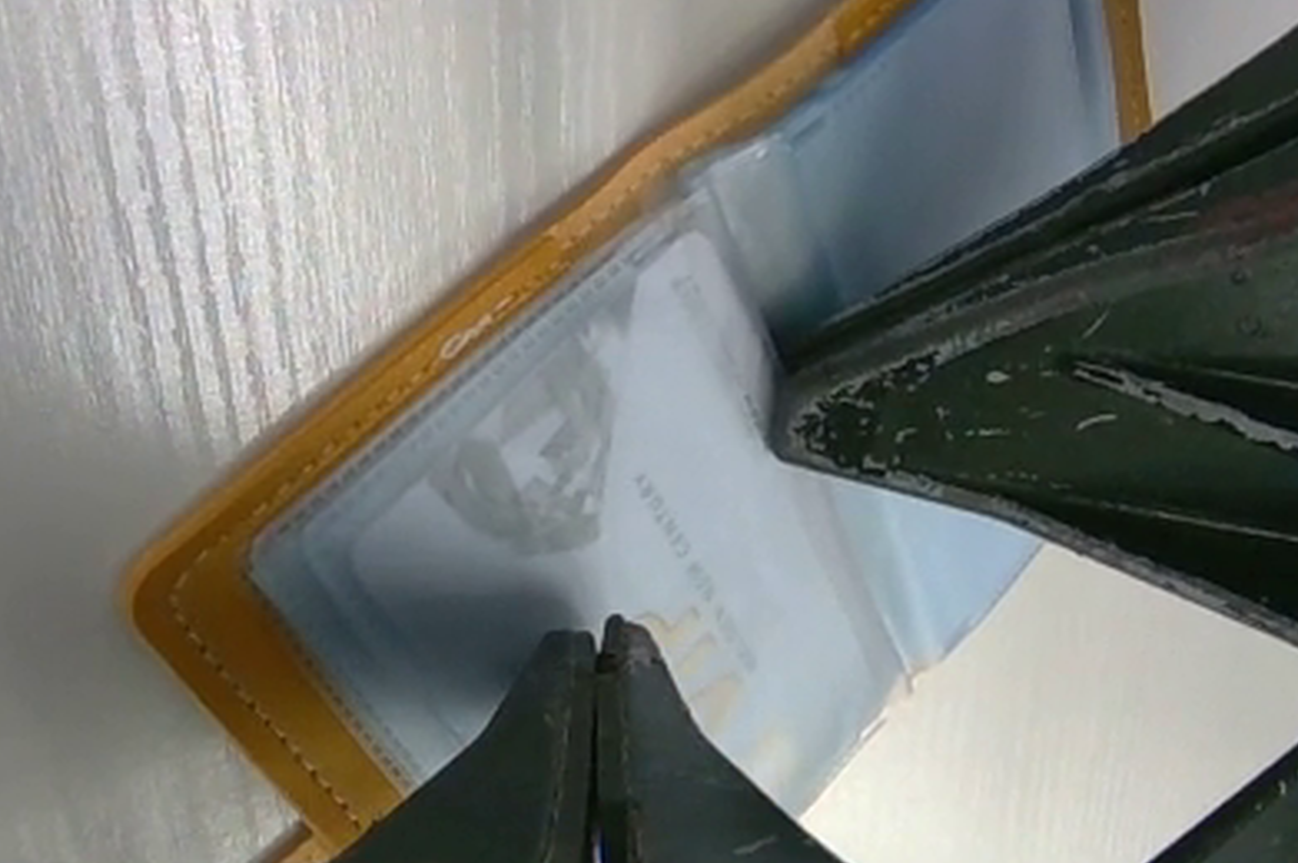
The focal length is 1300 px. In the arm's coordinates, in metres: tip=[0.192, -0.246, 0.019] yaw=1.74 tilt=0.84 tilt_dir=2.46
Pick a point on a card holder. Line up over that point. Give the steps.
Card holder: pixel (546, 463)
Spot straight below the gripper: (548, 630)
Offset right in the image ≈ -0.005 m
Offset up in the image ≈ 0.024 m
Image right, in the arm's axes = (cos(yaw), sin(yaw)) = (cos(1.74), sin(1.74)) = (-0.168, 0.986)
Image up, in the arm's axes = (-sin(yaw), cos(yaw)) = (-0.986, -0.168)
Move = offset right × image right + offset up × image up = -0.005 × (-0.168, 0.986) + 0.024 × (-0.986, -0.168) = (-0.023, -0.009) m
Target = tip + move = (0.192, -0.246) + (-0.023, -0.009) = (0.169, -0.255) m
Length of the move = √((-0.023)² + (-0.009)²) = 0.025 m
Lined up before the move (within 0.02 m)? 0.025 ≥ 0.02, so no
